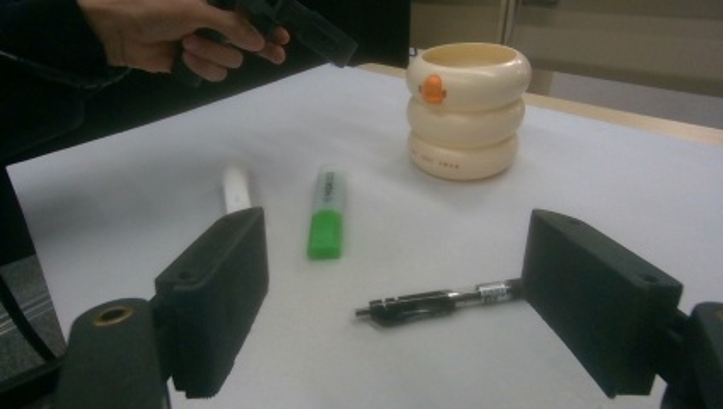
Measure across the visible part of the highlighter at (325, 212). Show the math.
Physical size ≈ 2.3 cm
Edges: (312, 212), (341, 214)
Size in the image = √((341 − 312)² + (214 − 212)²) = 29 px
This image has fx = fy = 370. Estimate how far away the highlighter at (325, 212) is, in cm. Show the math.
Depth = focal length × physical size / size in the image = 370 × 2.3 / 29 = 29.3 cm
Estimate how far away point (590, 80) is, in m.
1.581
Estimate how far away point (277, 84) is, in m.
0.603
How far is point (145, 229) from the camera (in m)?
0.314
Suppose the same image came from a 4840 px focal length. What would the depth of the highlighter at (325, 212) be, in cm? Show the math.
Depth = focal length × physical size / size in the image = 4840 × 2.3 / 29 = 383.9 cm
